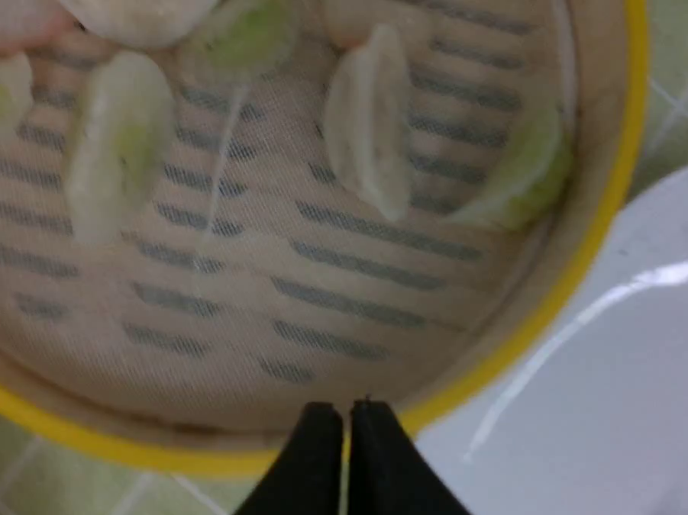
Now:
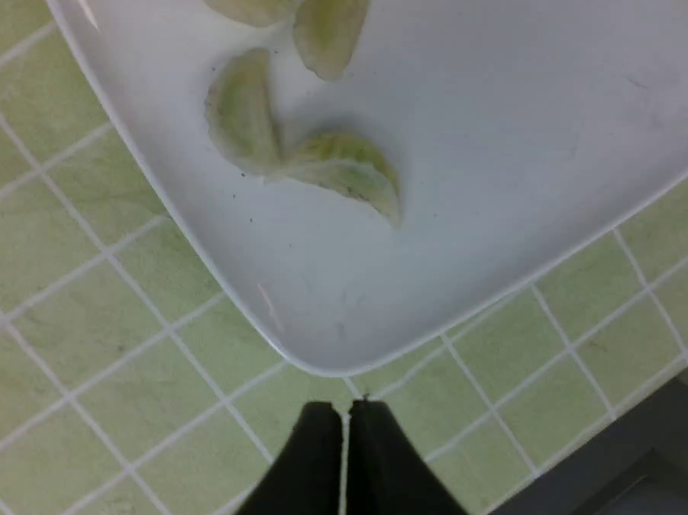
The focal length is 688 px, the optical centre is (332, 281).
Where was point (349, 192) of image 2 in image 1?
out of view
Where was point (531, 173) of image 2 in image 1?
out of view
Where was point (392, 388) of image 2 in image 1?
out of view
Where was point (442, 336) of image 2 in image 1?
out of view
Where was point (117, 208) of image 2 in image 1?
out of view
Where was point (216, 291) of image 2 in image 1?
out of view
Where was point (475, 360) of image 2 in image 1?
out of view
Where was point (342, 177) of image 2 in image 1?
out of view
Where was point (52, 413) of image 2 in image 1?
out of view
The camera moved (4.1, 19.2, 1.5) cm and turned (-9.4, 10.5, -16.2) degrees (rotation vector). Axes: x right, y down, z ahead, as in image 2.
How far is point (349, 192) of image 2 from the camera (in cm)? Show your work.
Match in image 1: out of view, so can't triangulate
Depth by eye ≈ 27.9 cm
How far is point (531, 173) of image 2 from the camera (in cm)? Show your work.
Match in image 1: out of view, so can't triangulate
Depth by eye ≈ 30.5 cm
